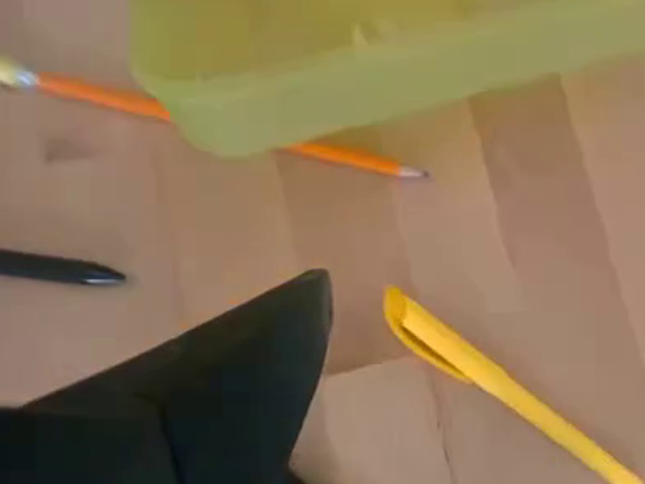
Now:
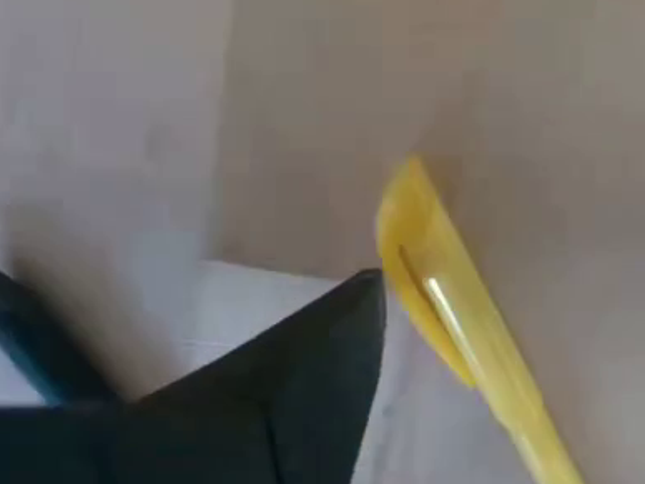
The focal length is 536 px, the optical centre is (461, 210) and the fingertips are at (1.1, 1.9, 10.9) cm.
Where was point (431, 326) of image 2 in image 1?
[427, 354]
